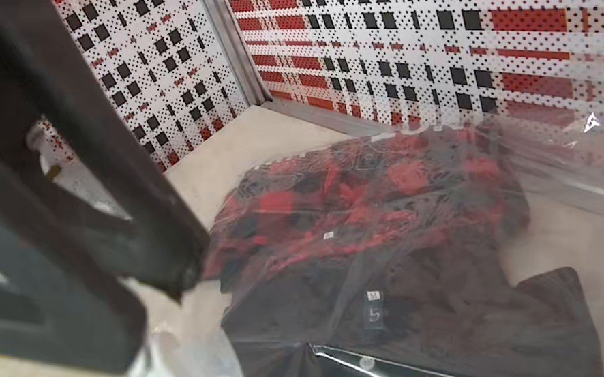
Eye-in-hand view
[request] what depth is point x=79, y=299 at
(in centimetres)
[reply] 7.7 centimetres
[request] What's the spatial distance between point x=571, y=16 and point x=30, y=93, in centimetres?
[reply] 44.9 centimetres
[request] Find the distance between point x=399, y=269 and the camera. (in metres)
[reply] 0.431 metres
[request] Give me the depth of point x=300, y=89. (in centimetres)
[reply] 81.5 centimetres
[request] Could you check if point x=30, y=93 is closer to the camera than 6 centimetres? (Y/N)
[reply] N
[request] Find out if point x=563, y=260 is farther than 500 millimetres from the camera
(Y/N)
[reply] N
